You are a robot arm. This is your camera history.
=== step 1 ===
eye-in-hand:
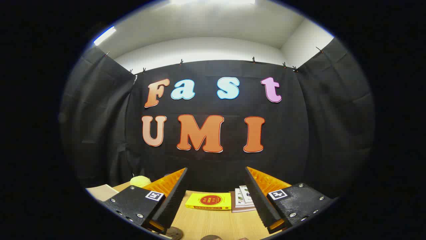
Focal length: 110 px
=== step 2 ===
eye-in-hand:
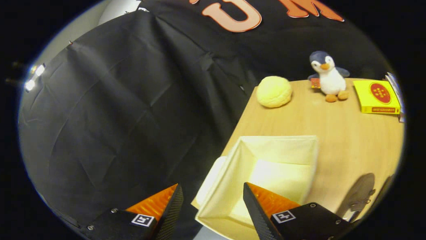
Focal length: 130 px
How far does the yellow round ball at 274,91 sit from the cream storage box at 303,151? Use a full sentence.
The distance separating the cream storage box at 303,151 and the yellow round ball at 274,91 is roughly 336 mm.
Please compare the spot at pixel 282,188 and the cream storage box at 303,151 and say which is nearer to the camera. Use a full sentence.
From the camera's viewpoint, the closer of the spot at pixel 282,188 and the cream storage box at 303,151 is the cream storage box at 303,151.
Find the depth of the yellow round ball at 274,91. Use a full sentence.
The yellow round ball at 274,91 is at a depth of 505 mm.
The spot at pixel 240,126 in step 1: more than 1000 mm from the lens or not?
No
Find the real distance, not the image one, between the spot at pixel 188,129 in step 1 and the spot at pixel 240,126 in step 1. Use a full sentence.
Taking depth into account, the spot at pixel 188,129 in step 1 and the spot at pixel 240,126 in step 1 are 406 mm apart.
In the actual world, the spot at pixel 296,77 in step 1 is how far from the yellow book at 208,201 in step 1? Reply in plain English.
Straight-line distance, the spot at pixel 296,77 in step 1 to the yellow book at 208,201 in step 1: 1398 mm.
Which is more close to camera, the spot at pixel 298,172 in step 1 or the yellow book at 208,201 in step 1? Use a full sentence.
Between the yellow book at 208,201 in step 1 and the spot at pixel 298,172 in step 1, the nearer to the camera turns out to be the yellow book at 208,201 in step 1.
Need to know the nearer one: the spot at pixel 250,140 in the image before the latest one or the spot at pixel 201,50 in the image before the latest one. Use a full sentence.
The nearer to the camera, of the spot at pixel 250,140 in the image before the latest one and the spot at pixel 201,50 in the image before the latest one, is the spot at pixel 250,140 in the image before the latest one.
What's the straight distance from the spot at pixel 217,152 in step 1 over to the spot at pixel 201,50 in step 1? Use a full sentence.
The vector from the spot at pixel 217,152 in step 1 to the spot at pixel 201,50 in step 1 has a length of 1375 mm.
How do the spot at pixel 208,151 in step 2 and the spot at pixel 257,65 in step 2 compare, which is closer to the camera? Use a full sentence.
Comparing how far the spot at pixel 208,151 in step 2 and the spot at pixel 257,65 in step 2 are from the camera, the nearer is the spot at pixel 257,65 in step 2.
